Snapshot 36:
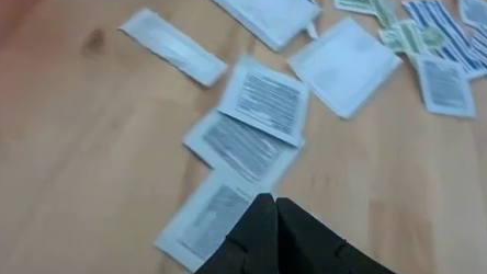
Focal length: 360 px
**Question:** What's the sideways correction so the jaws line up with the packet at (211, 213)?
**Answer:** 2.7 centimeters left

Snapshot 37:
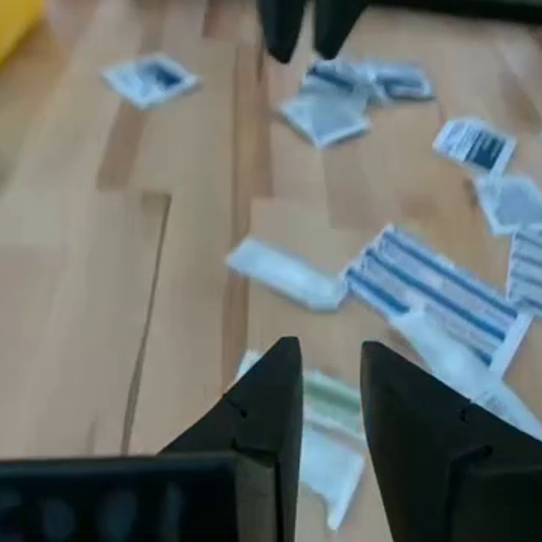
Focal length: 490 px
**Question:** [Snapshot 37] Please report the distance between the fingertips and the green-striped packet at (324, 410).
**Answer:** Roughly 9.8 centimeters

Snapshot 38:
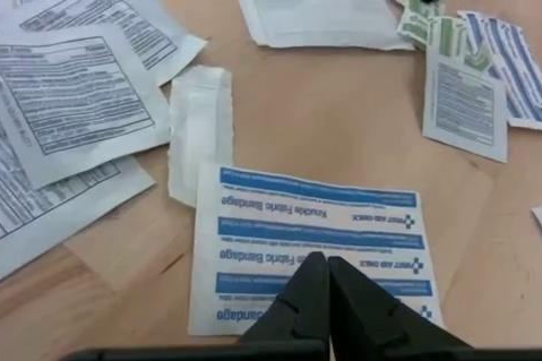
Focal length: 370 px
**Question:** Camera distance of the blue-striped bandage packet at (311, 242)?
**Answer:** Roughly 12.6 centimeters

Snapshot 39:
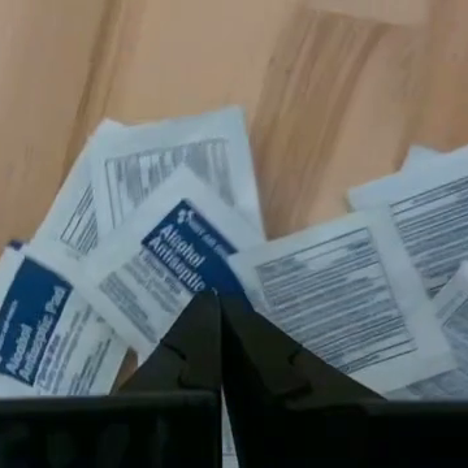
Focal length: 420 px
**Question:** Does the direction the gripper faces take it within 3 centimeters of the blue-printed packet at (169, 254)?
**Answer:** Yes

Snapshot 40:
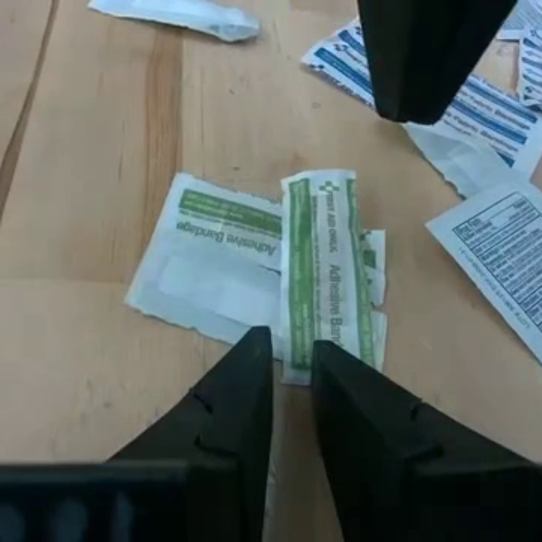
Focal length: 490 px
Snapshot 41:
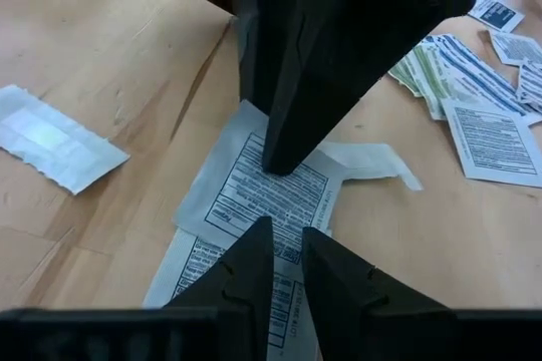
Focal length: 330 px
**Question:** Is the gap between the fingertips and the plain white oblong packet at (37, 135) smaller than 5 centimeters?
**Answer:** No

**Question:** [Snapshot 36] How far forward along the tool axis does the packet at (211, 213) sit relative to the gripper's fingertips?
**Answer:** Roughly 4.9 centimeters

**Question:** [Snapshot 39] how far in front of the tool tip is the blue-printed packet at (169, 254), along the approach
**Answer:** Roughly 1.2 centimeters

